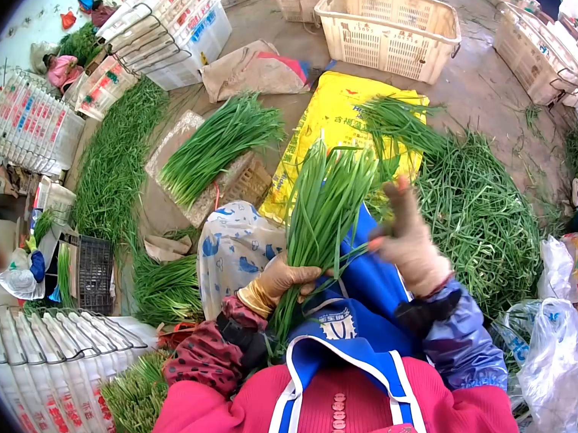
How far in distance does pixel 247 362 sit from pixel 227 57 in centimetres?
143.4

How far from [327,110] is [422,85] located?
560 millimetres

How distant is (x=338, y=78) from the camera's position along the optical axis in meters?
0.996

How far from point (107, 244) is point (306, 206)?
1.350 meters

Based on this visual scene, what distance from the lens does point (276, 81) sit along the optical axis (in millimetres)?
1047

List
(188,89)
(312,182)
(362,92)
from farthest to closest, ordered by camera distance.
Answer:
(188,89), (362,92), (312,182)

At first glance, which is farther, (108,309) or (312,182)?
(108,309)

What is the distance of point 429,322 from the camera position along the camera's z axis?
265 millimetres

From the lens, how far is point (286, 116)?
1.085 m

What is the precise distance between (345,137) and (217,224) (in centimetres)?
69.4

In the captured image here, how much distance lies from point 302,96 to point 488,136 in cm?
99.4

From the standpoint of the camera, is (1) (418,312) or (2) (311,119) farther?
(2) (311,119)

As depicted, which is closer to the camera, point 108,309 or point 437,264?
point 437,264

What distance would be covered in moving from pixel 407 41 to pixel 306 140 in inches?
26.74

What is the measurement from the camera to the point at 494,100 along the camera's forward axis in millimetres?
821

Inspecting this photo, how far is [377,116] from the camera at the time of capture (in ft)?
2.992

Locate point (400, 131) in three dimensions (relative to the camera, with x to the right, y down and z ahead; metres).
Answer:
(0.450, -0.350, 0.830)

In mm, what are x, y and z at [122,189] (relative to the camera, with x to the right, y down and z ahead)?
(-1007, -164, 1139)

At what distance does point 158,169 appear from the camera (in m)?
0.799

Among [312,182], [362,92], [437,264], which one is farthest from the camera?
[362,92]

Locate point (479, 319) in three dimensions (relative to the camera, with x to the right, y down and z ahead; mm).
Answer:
(271, 150, 226)

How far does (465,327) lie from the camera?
0.220 metres

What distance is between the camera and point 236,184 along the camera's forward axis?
755mm
